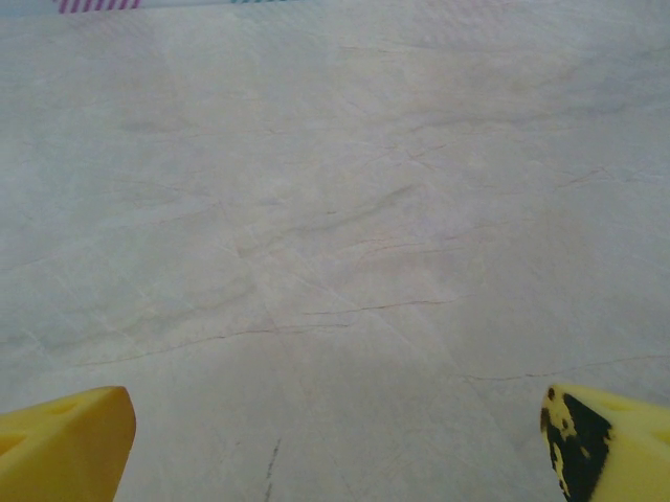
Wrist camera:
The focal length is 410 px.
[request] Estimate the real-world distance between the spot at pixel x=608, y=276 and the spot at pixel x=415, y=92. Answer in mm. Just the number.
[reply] 163
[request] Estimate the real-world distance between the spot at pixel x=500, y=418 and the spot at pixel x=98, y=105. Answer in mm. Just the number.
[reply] 313
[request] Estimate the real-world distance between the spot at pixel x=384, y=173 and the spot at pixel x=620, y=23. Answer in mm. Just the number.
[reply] 244
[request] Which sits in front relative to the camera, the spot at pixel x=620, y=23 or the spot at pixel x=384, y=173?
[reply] spot at pixel x=384, y=173
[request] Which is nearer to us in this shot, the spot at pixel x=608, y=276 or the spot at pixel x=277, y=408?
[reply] spot at pixel x=277, y=408
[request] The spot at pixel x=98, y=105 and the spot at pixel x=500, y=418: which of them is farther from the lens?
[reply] spot at pixel x=98, y=105
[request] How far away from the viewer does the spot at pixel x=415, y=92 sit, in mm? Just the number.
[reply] 271
